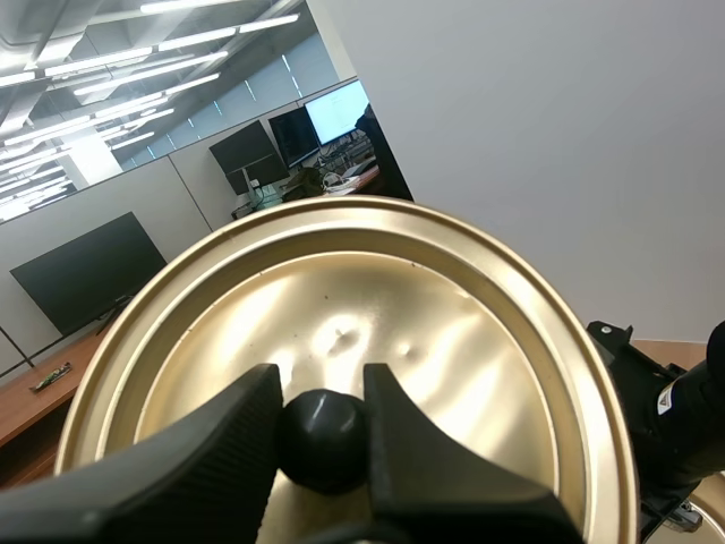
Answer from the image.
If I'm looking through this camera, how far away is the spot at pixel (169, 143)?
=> Looks like 4360 millimeters.
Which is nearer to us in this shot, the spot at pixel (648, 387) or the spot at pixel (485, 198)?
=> The spot at pixel (648, 387) is the nearer one.
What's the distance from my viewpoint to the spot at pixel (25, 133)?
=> Close to 3461 millimeters.
